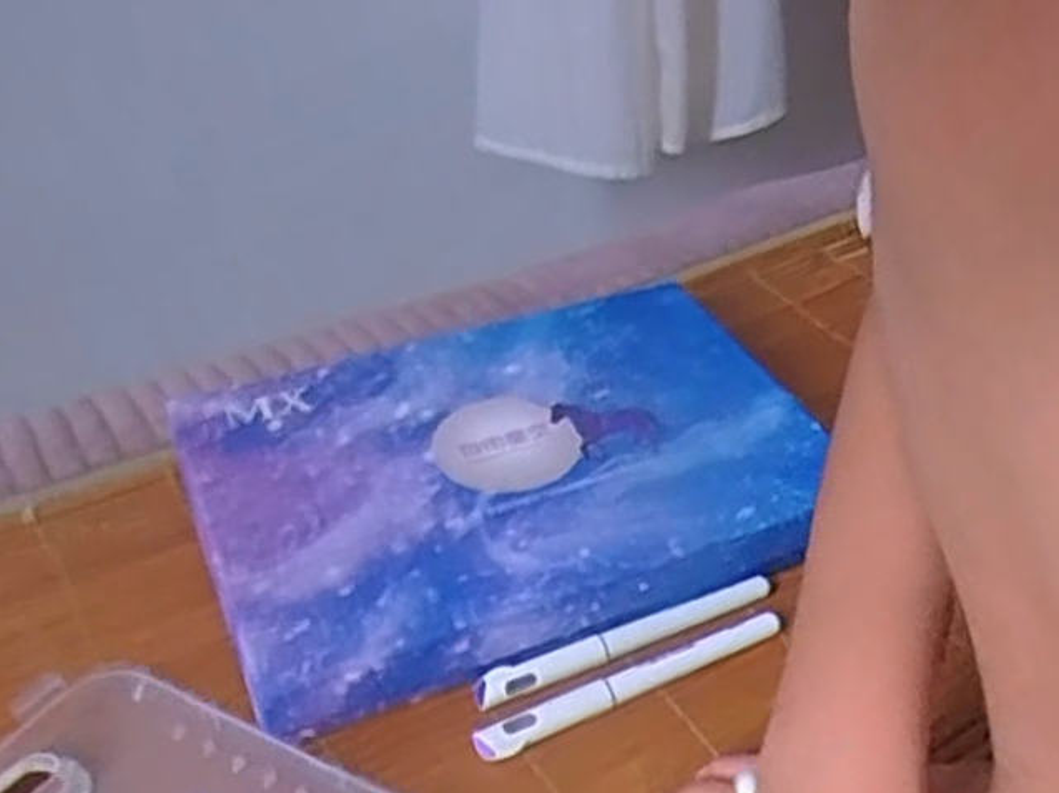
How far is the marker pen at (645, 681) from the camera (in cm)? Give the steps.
Opposite edges: (476, 750), (781, 619)
Actual size parallel to the image plane ≈ 12.8 cm
Apparent size = √((781 - 476)² + (750 - 619)²) = 332 px
Focal length ≈ 1170 px
Distance from the camera = focal length × actual size / apparent size = 1170 × 12.8 / 332 = 45.1 cm
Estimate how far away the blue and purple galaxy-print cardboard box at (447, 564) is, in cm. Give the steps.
Opposite edges: (215, 590), (804, 403)
Actual size parallel to the image plane ≈ 27.4 cm
Apparent size = √((804 - 215)² + (590 - 403)²) = 618 px
Distance from the camera = focal length × actual size / apparent size = 1170 × 27.4 / 618 = 51.9 cm
